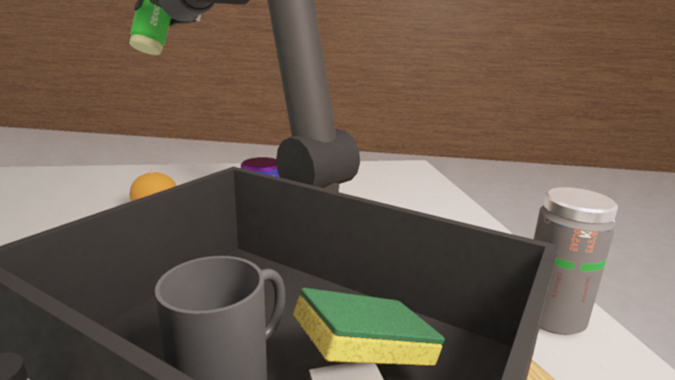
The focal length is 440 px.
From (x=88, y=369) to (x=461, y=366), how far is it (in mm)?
312

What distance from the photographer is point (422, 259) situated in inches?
18.34

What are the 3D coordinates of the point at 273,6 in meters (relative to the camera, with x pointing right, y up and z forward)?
(-0.080, 0.228, 0.544)

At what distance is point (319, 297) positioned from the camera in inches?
14.40

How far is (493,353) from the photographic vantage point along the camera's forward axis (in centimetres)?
43.2

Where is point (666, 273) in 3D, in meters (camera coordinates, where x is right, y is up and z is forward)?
(1.539, -0.390, 2.029)

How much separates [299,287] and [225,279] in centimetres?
15.9

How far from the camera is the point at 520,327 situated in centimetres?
28.6

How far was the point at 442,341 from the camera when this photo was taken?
1.203ft

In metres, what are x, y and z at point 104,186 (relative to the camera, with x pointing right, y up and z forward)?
(-0.444, 0.007, 0.838)

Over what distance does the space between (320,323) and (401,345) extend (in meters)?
0.07

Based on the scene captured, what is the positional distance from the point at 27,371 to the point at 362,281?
324 mm

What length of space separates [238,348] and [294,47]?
36.6 centimetres

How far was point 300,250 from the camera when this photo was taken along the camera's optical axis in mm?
555

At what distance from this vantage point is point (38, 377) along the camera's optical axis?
0.33 metres

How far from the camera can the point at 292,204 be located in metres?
0.54

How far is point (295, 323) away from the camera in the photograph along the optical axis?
467 mm

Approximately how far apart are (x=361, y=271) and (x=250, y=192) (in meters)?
0.18
